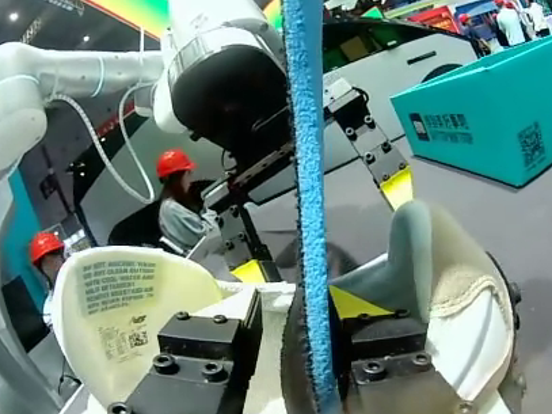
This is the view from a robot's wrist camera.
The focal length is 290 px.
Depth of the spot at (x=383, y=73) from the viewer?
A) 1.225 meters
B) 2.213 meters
B
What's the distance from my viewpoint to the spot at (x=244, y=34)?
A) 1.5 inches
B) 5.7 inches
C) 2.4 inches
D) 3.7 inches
B
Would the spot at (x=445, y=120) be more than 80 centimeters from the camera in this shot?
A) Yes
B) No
B
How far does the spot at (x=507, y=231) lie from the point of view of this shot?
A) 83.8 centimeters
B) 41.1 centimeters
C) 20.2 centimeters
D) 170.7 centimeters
C
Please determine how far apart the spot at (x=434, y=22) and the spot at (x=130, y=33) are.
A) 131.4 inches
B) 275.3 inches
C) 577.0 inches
B
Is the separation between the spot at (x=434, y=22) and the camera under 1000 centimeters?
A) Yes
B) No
A
